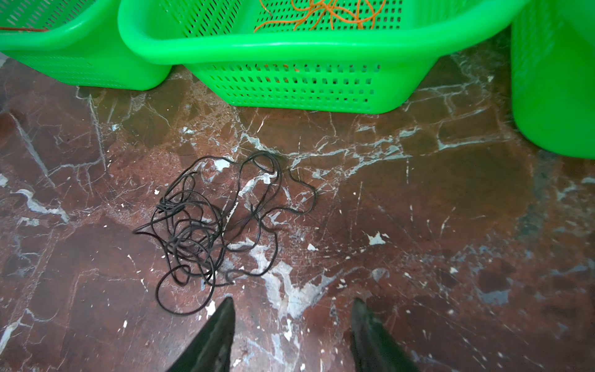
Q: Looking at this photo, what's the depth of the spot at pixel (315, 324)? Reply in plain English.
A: Roughly 15.2 centimetres from the viewpoint.
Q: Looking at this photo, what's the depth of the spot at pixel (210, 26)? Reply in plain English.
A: Roughly 22.6 centimetres from the viewpoint.
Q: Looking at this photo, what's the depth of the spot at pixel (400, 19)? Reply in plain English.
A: Roughly 21.6 centimetres from the viewpoint.
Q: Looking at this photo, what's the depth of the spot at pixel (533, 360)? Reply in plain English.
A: Roughly 12.2 centimetres from the viewpoint.
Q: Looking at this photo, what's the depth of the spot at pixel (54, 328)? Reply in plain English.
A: Roughly 19.8 centimetres from the viewpoint.
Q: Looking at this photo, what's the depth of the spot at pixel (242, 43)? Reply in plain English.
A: Roughly 11.8 centimetres from the viewpoint.
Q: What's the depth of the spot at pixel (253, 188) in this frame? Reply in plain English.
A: Looks like 19.8 centimetres.
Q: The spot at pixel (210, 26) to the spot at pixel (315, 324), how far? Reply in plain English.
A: Straight line: 28.6 centimetres.
